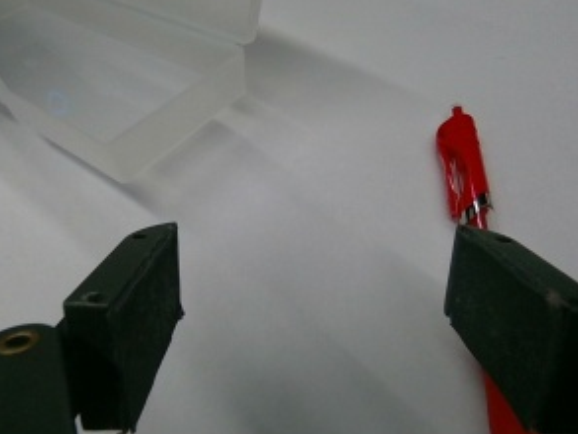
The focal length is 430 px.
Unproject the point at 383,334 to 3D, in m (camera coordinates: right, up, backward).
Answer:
(0.029, -0.036, -0.133)

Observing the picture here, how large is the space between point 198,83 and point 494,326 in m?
0.142

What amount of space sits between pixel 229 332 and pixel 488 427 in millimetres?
77

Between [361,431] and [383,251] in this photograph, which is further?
[383,251]

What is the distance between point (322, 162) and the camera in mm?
179

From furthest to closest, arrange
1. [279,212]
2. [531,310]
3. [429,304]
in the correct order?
[279,212] > [429,304] > [531,310]

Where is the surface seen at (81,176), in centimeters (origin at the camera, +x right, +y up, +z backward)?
(-8.7, 1.7, -17.7)

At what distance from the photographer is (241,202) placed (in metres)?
0.166

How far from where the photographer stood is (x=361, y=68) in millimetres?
219

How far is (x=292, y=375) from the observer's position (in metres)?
0.126

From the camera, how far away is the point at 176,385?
12.4 centimetres

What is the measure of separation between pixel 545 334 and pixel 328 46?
7.76 inches

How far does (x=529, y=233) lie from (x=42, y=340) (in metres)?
0.154

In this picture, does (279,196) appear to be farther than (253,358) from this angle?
Yes

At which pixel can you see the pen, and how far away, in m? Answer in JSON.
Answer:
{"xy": [472, 194], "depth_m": 0.156}

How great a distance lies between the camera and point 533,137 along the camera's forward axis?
186mm

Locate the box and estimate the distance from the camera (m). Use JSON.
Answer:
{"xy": [141, 72], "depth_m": 0.221}

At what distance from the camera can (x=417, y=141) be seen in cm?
18.5

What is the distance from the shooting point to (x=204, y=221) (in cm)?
16.1
